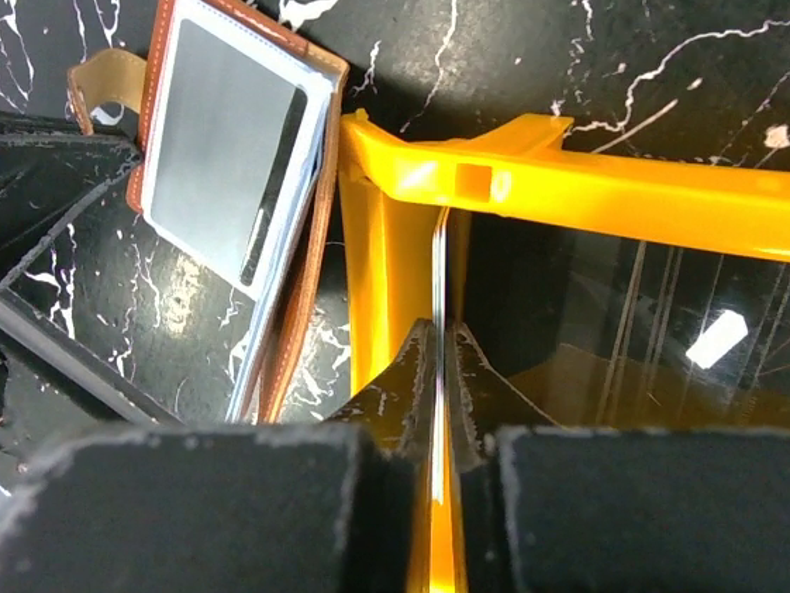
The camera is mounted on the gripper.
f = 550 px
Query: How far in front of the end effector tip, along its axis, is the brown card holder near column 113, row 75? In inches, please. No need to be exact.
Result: 4
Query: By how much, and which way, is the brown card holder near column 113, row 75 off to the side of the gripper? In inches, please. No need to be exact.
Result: 5 left
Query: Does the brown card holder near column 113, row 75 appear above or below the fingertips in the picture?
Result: above
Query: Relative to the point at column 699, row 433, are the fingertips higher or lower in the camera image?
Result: higher
